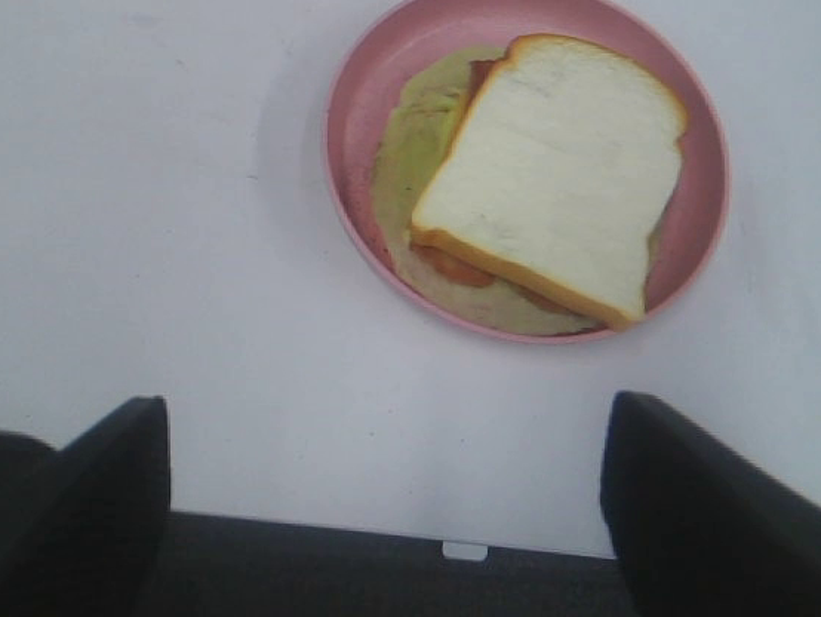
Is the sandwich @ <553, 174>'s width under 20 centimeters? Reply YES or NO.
YES

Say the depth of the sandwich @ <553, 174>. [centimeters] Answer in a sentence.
The z-distance from the camera to the sandwich @ <553, 174> is 34.4 centimeters.

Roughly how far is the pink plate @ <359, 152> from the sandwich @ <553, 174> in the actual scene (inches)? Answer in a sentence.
In the real scene, the pink plate @ <359, 152> and the sandwich @ <553, 174> are separated by 4.1 inches, point to point.

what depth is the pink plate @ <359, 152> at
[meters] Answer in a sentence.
The pink plate @ <359, 152> lies at roughly 0.391 meters from the camera.

